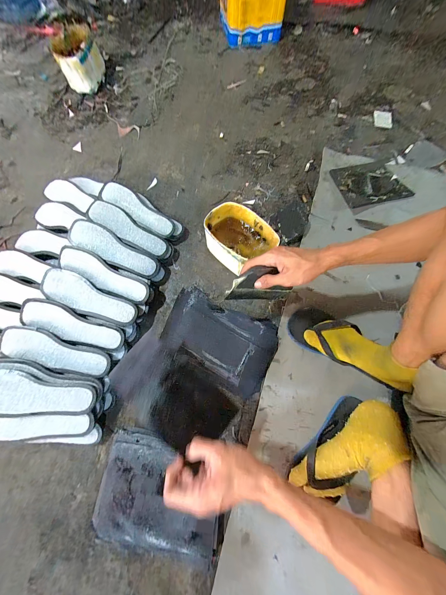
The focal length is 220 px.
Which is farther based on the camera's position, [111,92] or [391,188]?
[111,92]

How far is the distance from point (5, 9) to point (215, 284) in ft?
5.688

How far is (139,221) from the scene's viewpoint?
642 millimetres

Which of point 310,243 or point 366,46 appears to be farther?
point 366,46

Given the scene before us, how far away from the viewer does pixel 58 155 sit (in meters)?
0.845

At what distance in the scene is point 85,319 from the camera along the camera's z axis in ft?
1.765

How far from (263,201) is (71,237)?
0.567 m

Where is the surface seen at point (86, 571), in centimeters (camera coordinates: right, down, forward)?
(-27.9, 56.3, 42.8)

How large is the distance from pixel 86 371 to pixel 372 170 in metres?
0.996

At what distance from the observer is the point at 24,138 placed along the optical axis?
876 millimetres

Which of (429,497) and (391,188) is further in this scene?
(391,188)

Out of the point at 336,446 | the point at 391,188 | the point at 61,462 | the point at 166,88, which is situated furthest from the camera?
the point at 166,88

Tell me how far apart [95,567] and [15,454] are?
0.996 feet

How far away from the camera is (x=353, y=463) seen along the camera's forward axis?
0.385 m

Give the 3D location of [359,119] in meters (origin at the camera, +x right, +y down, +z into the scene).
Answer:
(0.514, -0.662, 0.851)

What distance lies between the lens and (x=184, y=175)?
0.764 meters

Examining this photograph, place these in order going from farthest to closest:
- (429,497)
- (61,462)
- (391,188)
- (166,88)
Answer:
(166,88) → (391,188) → (61,462) → (429,497)

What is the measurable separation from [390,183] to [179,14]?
1256 millimetres

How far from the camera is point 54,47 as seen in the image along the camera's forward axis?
37.27 inches

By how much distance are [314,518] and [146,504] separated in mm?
370

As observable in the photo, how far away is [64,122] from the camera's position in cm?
91.1

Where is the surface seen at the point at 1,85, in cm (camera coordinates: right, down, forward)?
(-94.0, -89.5, 98.9)

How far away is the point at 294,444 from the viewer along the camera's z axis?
0.483 m
